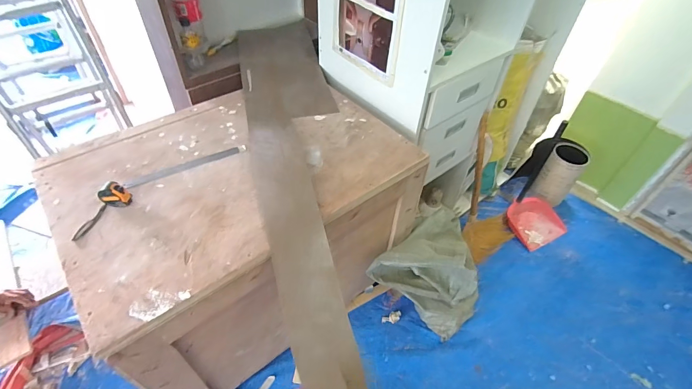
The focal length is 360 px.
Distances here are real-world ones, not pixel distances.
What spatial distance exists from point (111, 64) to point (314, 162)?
6.332ft

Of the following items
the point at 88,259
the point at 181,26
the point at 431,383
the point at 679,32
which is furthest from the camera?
the point at 679,32

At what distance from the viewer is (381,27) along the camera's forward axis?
1057 mm

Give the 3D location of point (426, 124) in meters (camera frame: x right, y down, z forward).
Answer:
(0.262, -0.230, 1.162)

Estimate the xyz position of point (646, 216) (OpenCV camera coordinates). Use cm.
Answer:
(156.5, 11.5, 185.0)

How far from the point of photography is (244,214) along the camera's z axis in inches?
34.55

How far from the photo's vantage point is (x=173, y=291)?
28.84 inches

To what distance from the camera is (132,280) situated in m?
0.748

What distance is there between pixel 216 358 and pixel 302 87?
91.7 cm

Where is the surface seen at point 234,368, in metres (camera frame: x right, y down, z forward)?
(-0.340, 0.534, 1.088)

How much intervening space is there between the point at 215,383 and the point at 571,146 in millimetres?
1848

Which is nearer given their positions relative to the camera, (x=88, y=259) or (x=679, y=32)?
(x=88, y=259)

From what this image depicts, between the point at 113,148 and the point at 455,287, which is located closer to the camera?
the point at 113,148

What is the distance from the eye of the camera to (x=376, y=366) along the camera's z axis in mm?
1342

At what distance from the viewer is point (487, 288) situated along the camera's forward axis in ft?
5.284

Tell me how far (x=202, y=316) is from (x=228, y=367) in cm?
35.3

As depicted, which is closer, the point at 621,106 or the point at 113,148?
the point at 113,148

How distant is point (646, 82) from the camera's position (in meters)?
1.655

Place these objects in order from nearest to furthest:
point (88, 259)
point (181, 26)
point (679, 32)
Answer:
point (88, 259), point (181, 26), point (679, 32)

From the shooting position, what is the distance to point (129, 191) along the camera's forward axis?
2.945 feet

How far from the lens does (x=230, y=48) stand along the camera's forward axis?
139.0 centimetres

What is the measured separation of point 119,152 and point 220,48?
0.607 metres

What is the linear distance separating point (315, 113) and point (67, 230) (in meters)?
0.740
